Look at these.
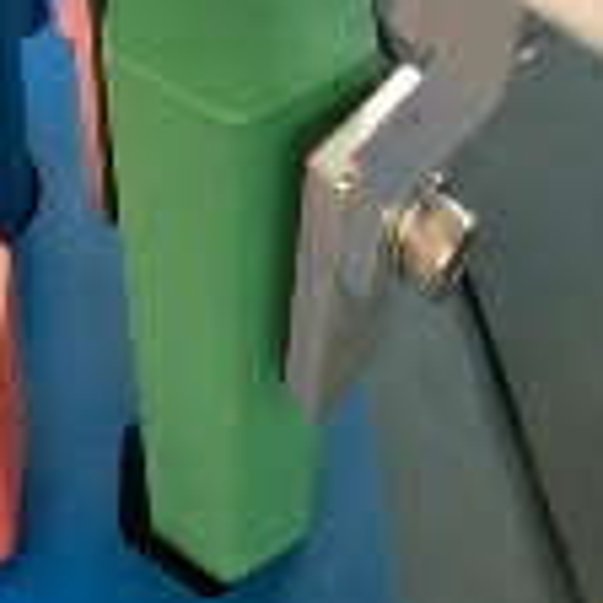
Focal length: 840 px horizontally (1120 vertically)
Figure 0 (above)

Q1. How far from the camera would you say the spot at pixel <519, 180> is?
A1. Somewhere near 313 mm.

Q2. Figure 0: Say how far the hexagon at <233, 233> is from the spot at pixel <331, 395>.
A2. The distance is about 32 mm.

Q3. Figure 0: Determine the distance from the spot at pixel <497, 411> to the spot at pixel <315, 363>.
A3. My estimate is 171 mm.

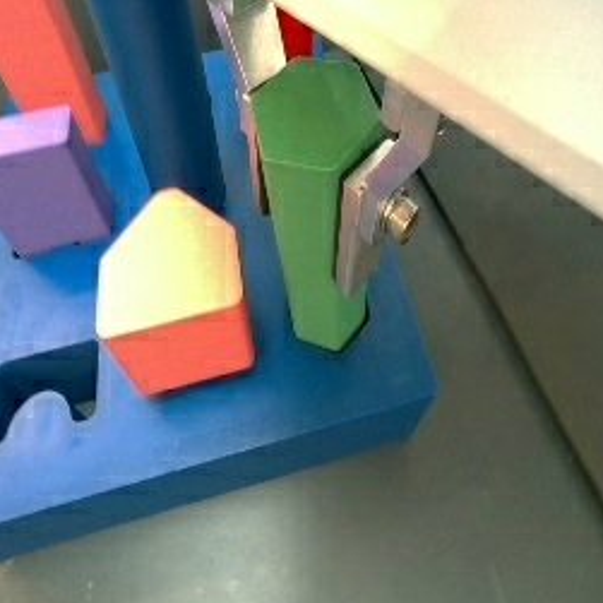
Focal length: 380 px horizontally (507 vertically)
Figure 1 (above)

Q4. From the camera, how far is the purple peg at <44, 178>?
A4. That's 178 mm.

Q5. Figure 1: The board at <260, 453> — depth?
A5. About 172 mm.

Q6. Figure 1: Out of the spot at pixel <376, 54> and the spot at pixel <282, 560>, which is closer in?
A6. The spot at pixel <376, 54> is in front.

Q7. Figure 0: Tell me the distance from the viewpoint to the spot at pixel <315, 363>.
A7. It's roughly 136 mm from the lens.

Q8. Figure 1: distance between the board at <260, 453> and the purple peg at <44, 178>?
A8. Roughly 144 mm in a straight line.

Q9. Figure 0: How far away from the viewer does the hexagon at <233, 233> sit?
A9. 123 mm or so.

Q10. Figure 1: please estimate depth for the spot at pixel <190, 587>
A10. Approximately 186 mm.

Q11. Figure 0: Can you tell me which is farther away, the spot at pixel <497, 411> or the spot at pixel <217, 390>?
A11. The more distant is the spot at pixel <497, 411>.

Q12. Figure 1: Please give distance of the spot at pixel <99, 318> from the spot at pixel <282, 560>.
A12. Looks like 129 mm.

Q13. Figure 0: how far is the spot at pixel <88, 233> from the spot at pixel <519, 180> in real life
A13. Somewhere around 159 mm.

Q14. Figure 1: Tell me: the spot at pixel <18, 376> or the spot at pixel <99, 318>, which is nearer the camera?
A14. The spot at pixel <99, 318>, I think.

